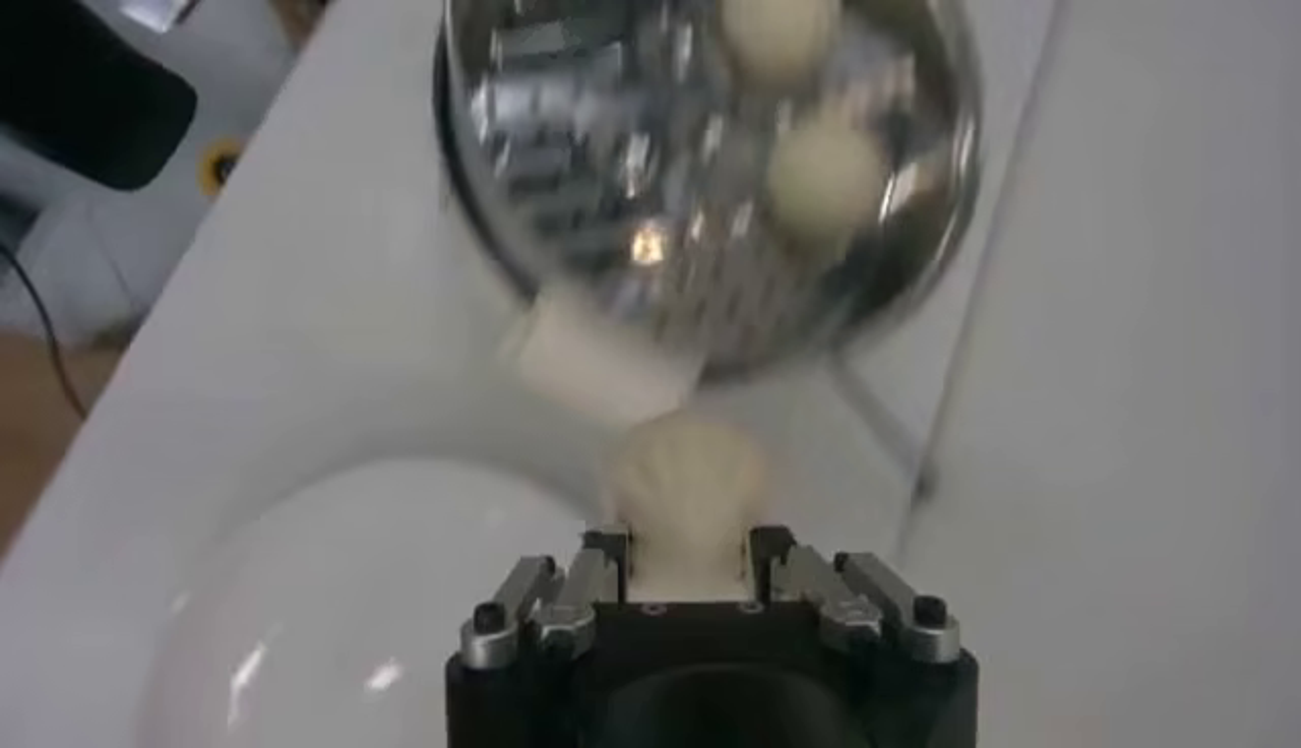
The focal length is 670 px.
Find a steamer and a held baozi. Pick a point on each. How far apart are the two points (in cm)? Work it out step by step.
Steamer: pixel (592, 165), depth ~ 37.1 cm
Held baozi: pixel (686, 486), depth ~ 24.0 cm
Gap across the image ~ 16.4 cm
Depth gap = 37.1 - 24.0 = 13.1 cm
Straight-line distance = sqrt(gap across the image**2 + depth gap**2) = sqrt(16.4**2 + 13.1**2) = 21.0 cm
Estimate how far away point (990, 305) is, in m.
0.65
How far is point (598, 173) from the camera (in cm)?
37.1
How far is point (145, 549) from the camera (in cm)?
40.4
